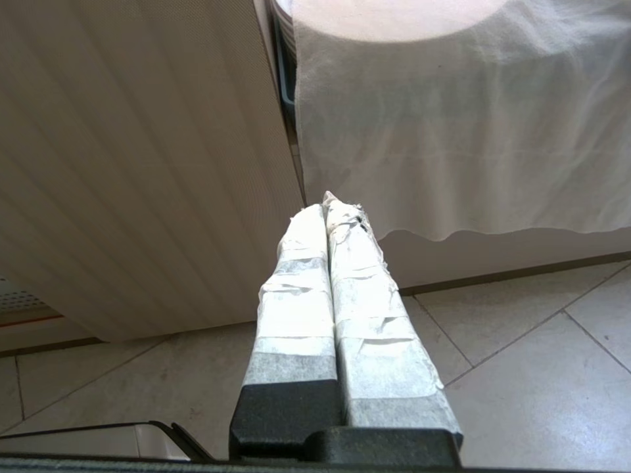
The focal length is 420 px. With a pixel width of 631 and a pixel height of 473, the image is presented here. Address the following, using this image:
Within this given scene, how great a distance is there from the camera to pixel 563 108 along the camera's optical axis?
41.4 cm

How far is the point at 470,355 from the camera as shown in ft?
2.197

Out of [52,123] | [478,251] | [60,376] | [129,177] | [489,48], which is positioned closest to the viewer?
[52,123]

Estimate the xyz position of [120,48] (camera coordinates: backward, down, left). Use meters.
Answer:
(-0.292, -0.135, 0.140)

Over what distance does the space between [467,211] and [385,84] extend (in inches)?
8.27

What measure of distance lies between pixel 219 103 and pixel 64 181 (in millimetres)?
184

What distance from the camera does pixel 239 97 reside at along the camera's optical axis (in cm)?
34.2

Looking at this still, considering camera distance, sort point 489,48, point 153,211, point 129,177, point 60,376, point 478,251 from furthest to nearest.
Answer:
1. point 60,376
2. point 478,251
3. point 153,211
4. point 129,177
5. point 489,48

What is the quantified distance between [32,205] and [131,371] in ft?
1.383

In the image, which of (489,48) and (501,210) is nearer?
(489,48)

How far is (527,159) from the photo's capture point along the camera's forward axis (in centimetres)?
46.1

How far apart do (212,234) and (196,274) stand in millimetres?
97

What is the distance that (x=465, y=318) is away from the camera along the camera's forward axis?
0.703m

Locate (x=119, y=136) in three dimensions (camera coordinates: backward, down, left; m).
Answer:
(-0.359, -0.088, 0.173)

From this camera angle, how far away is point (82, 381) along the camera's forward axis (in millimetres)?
738

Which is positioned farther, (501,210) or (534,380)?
(534,380)

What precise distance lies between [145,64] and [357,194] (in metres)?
0.254

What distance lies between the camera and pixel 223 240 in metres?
0.510

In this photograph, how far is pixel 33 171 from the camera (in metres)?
0.380

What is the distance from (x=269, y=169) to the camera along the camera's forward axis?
41.5 cm

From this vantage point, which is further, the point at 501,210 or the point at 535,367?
the point at 535,367

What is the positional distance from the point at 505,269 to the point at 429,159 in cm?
33.0

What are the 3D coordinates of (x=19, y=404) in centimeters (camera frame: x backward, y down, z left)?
(-72.8, 30.9, 54.4)
